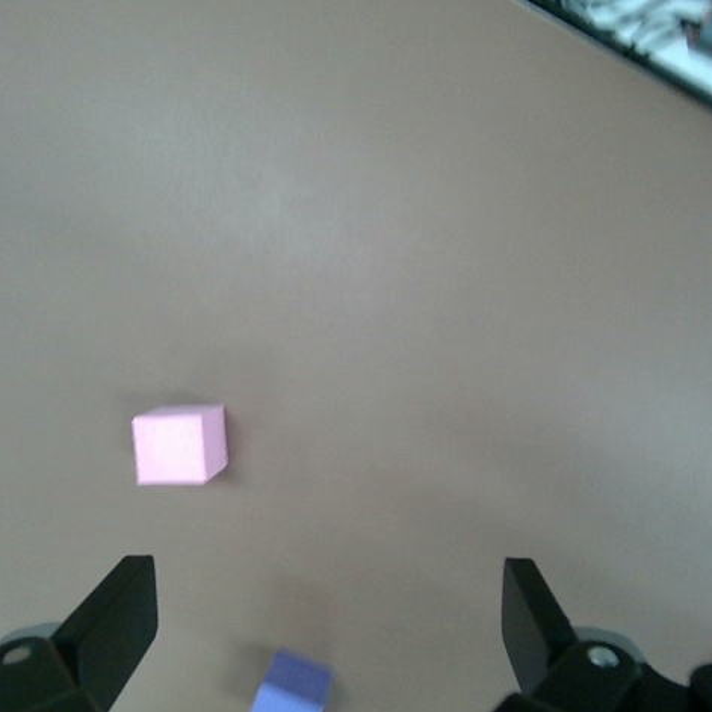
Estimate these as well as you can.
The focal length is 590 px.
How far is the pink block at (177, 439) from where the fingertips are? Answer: about 377 mm
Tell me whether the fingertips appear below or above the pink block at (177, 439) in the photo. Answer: below
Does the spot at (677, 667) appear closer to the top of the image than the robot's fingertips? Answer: no
